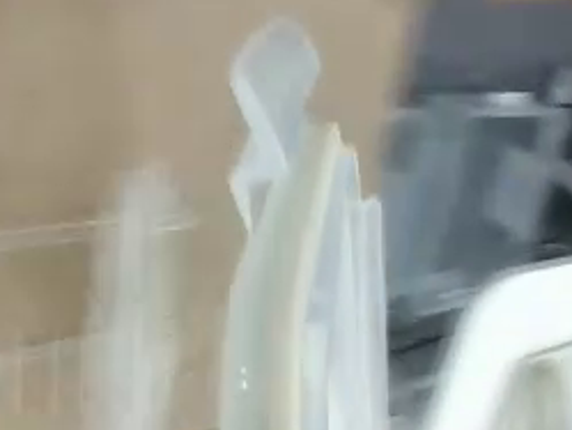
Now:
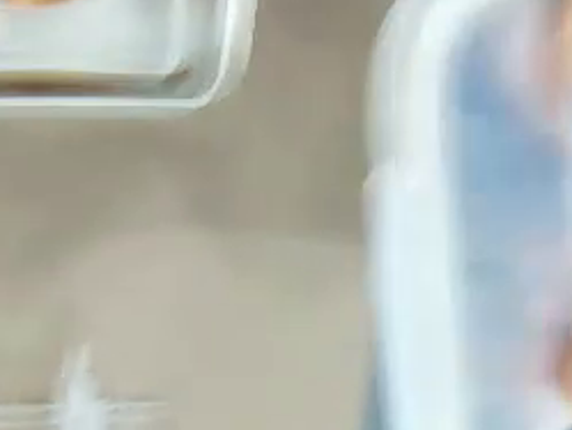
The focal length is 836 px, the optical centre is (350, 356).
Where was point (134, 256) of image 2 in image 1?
[187, 68]
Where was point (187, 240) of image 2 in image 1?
[237, 52]
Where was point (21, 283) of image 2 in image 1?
[78, 98]
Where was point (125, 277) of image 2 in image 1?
[177, 88]
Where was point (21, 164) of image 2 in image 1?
out of view
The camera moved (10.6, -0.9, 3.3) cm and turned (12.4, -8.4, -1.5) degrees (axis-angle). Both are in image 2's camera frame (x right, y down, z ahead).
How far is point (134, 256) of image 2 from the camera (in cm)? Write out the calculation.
In image 1: (187, 68)
Lens distortion: too large to triangulate
Depth by eye ≈ 48.3 cm
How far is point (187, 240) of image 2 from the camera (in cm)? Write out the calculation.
In image 1: (237, 52)
Lens distortion: too large to triangulate
Depth by eye ≈ 49.2 cm
